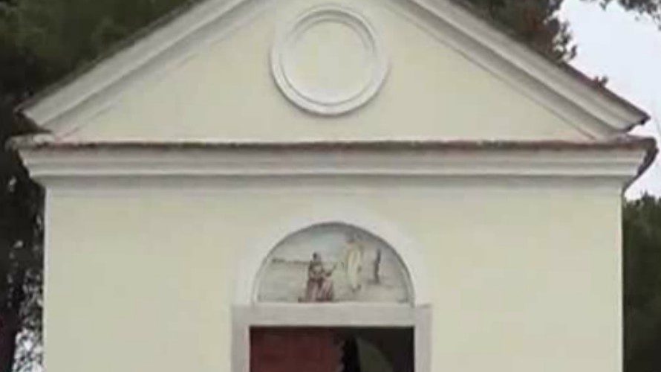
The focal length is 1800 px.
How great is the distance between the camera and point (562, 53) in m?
32.8

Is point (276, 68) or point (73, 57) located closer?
point (276, 68)

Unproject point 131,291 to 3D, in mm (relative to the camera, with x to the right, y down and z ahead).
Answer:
(-1780, 942, 16151)

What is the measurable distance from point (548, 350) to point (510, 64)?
2567mm

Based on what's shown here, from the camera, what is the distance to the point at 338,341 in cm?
1645

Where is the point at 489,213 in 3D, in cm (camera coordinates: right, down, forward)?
(142, 24, 1602)

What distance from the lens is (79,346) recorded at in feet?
52.9

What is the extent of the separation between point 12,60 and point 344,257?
56.3 ft

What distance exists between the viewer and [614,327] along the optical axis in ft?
52.2

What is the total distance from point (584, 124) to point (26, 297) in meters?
20.8

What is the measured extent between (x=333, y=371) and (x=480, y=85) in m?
2.90

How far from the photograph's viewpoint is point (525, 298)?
52.3 feet

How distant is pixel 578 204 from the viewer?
1598cm

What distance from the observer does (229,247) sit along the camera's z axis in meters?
16.1

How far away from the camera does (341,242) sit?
16.2m

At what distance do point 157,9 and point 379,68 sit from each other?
13.1 m

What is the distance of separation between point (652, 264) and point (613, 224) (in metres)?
25.3

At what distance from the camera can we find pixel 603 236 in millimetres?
15960

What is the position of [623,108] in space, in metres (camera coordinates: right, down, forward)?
(2.58, -0.68, 15.90)

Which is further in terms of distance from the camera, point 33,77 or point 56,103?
point 33,77

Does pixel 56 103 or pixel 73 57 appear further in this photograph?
pixel 73 57
